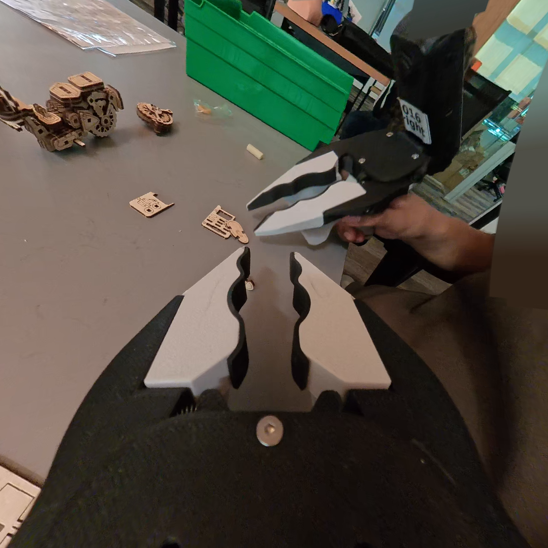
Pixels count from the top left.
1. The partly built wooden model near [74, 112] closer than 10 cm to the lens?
No.
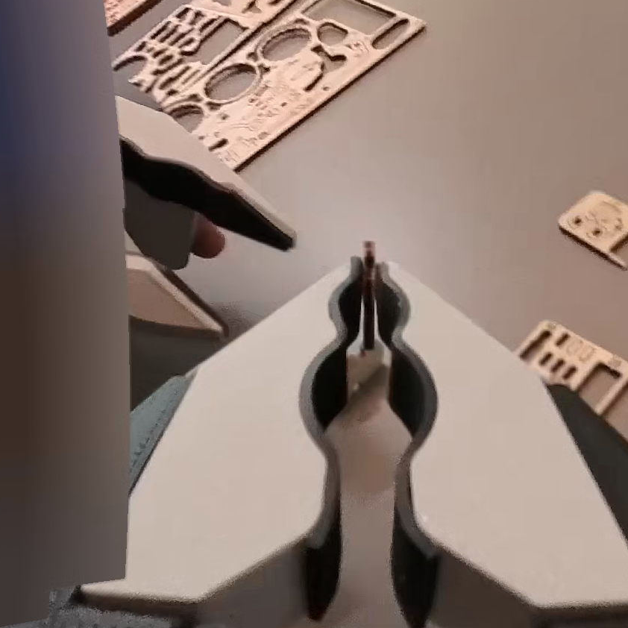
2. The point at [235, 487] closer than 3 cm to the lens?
No.
